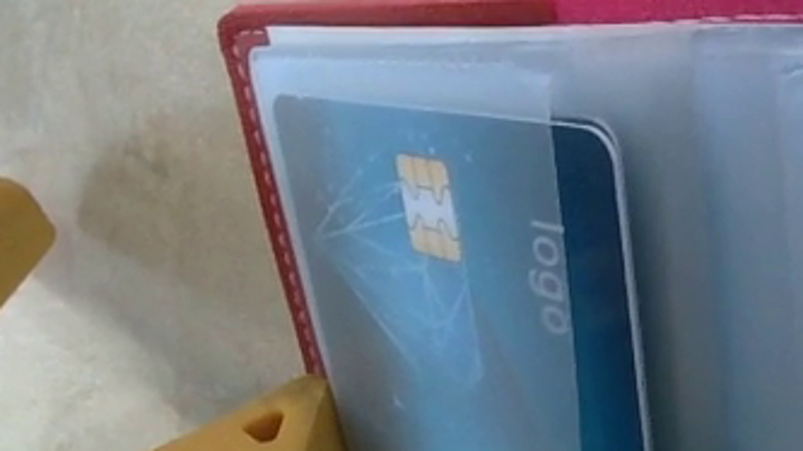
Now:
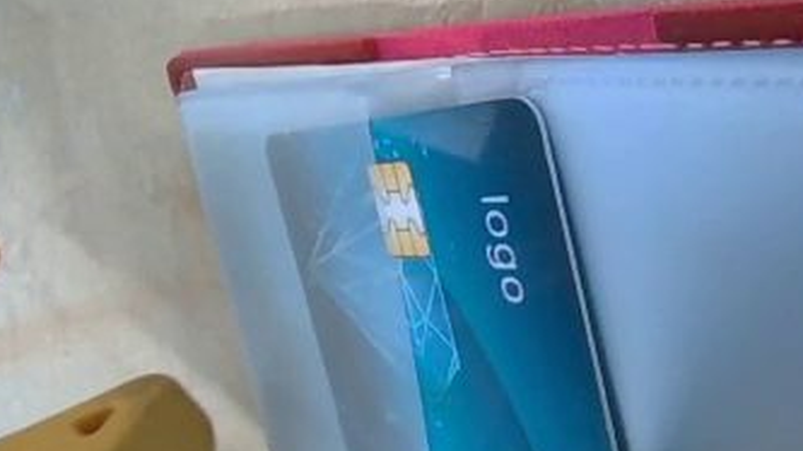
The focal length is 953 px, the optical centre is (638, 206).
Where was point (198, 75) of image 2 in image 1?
[275, 32]
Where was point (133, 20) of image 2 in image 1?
out of view
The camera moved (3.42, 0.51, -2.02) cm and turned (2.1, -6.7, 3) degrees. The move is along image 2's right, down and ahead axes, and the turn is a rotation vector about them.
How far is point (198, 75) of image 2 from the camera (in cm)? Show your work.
In image 1: (275, 32)
Lens distortion: small
Corrected for the turn = (275, 32) rotated by (-2.1, 6.7, -3) degrees = (392, 89)
Shift in x = 392 - 198 = 194 px
Pixels from centre = 392 - 638 = -246 px
Depth = (focal length * move right - pixels from centre * move ahead) / shift = (953 * 3.42 - (-246) * (-2.02)) / 194 = (3259.26 - 496.92) / 194 = 2762.34 / 194 = 14.2 cm
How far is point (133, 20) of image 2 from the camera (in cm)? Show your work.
In image 1: out of view, so can't triangulate
Estimated depth: about 17.4 cm
